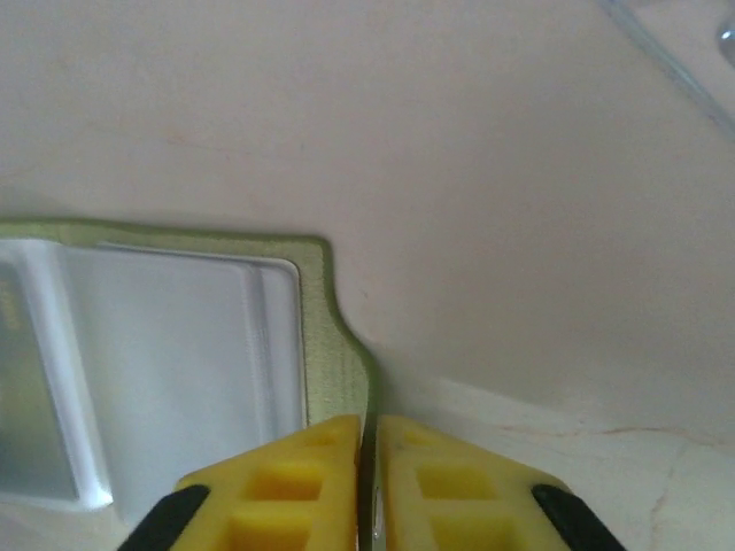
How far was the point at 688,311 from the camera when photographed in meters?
0.085

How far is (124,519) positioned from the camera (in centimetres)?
16.0

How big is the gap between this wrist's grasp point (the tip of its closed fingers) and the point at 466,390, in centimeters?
2.7

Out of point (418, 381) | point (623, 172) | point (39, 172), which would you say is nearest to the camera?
point (623, 172)

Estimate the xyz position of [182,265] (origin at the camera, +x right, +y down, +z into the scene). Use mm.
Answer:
(-50, -3, 123)

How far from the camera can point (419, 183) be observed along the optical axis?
0.095 meters

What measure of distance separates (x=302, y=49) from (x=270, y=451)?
0.080m

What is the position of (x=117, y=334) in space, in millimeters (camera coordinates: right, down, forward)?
(-72, 17, 131)

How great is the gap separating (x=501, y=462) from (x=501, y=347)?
0.033 metres

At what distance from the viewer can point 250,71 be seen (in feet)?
0.329

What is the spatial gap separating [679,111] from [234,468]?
0.094 m

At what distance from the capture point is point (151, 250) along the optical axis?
127mm

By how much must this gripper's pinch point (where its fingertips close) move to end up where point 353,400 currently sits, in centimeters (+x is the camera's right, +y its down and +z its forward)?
(-0.4, -0.2, 2.2)

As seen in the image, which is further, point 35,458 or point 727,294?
point 35,458

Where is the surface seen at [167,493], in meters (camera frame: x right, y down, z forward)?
(-0.065, 0.071, 0.146)

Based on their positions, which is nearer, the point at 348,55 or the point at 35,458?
the point at 348,55

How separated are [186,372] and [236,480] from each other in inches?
2.78

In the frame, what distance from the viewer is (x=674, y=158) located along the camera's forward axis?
7.9 centimetres

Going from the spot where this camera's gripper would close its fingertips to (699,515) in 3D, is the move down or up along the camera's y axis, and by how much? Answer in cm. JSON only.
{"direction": "down", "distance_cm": 1.8}

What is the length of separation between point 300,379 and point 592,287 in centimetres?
7.3

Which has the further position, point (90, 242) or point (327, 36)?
point (90, 242)

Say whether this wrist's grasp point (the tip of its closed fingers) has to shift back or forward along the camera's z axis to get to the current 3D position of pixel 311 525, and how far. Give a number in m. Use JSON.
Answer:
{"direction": "back", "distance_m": 0.036}

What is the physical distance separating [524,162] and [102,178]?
0.110 metres

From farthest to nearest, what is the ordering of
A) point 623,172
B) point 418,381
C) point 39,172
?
point 39,172
point 418,381
point 623,172

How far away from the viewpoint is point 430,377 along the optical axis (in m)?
0.108

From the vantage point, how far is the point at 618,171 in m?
0.082

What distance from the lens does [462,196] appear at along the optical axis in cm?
9.3
